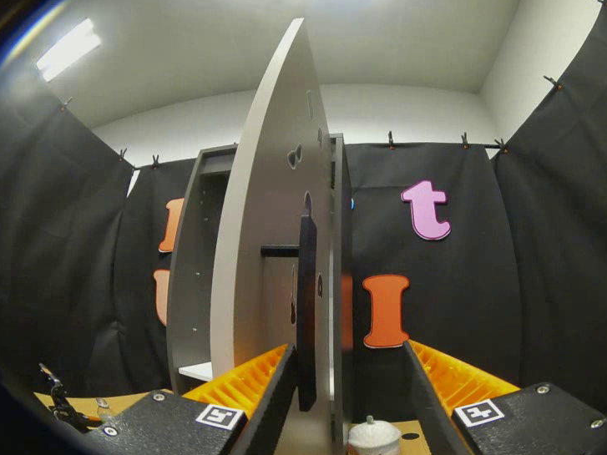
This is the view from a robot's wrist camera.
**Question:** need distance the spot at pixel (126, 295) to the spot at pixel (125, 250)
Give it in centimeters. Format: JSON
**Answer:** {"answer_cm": 19.1}

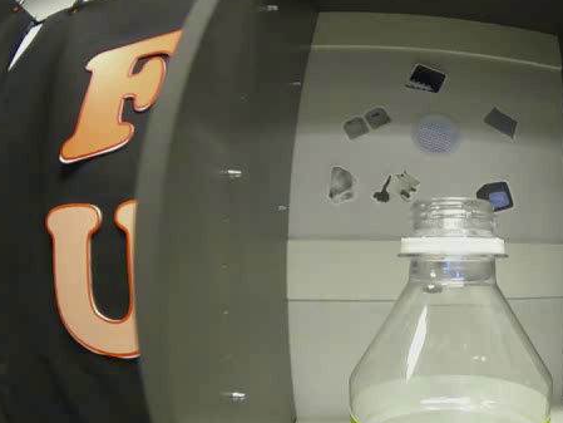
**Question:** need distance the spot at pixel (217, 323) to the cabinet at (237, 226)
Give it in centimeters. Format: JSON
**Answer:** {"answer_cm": 8.5}

